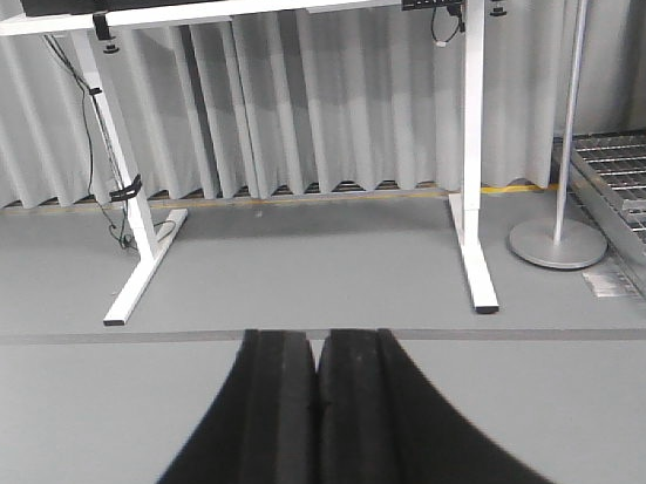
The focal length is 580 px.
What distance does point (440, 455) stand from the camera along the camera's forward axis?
0.269 ft

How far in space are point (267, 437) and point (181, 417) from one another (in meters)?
1.35

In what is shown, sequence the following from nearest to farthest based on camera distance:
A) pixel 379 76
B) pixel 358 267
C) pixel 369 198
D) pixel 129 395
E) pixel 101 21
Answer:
pixel 101 21, pixel 129 395, pixel 358 267, pixel 379 76, pixel 369 198

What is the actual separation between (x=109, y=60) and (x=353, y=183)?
1002mm

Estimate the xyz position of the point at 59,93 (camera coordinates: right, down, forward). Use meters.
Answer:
(-0.989, -0.560, 2.159)

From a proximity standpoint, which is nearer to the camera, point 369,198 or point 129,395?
point 129,395

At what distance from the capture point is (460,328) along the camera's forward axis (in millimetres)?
1525

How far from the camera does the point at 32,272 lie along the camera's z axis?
198.8 cm

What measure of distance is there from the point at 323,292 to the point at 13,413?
0.85 metres

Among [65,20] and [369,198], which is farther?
[369,198]

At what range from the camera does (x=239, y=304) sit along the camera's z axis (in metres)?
1.72

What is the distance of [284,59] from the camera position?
199.8 cm

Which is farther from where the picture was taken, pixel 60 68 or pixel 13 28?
pixel 60 68

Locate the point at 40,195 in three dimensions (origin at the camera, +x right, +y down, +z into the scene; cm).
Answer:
(-117.4, -19.6, 240.9)

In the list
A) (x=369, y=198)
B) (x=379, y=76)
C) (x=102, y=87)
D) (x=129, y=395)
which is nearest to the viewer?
(x=129, y=395)

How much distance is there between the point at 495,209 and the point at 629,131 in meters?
0.60

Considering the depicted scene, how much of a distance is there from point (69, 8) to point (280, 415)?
148.0 centimetres

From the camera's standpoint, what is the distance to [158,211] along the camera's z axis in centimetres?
228.9

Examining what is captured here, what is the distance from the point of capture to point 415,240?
6.315 ft

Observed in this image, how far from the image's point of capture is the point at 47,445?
131.8 centimetres

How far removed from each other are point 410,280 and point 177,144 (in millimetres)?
1079

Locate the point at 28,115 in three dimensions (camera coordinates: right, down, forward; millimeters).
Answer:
(-1117, -482, 2189)

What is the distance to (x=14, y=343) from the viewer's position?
1.66m
